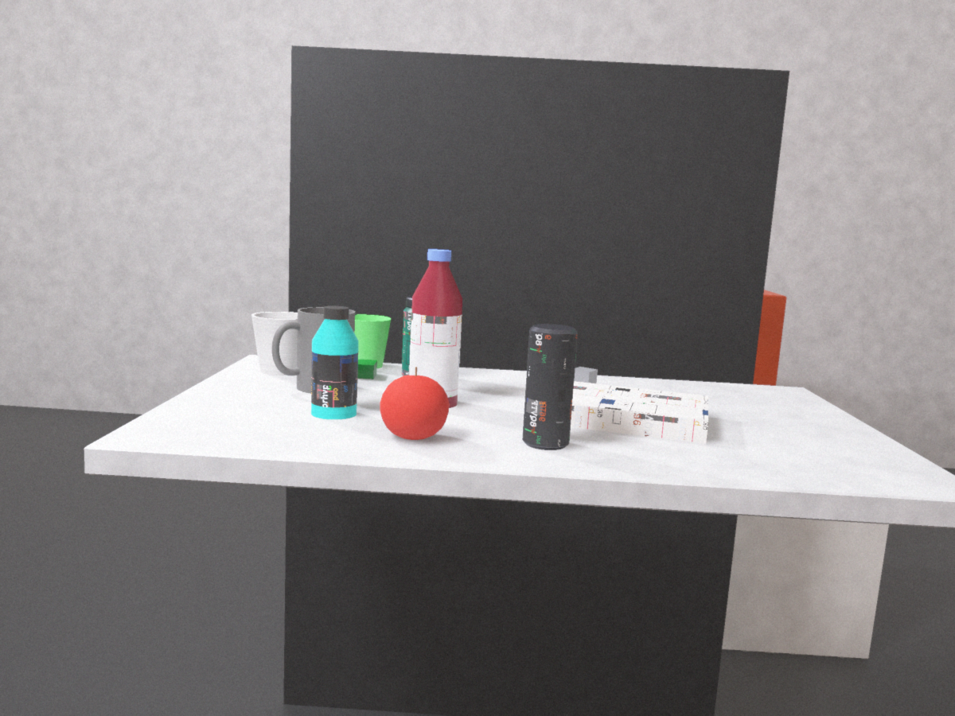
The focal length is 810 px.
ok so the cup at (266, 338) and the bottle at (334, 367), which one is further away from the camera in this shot cup
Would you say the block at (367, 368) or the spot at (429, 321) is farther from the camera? block at (367, 368)
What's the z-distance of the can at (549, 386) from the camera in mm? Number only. 871
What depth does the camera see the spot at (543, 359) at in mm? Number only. 868
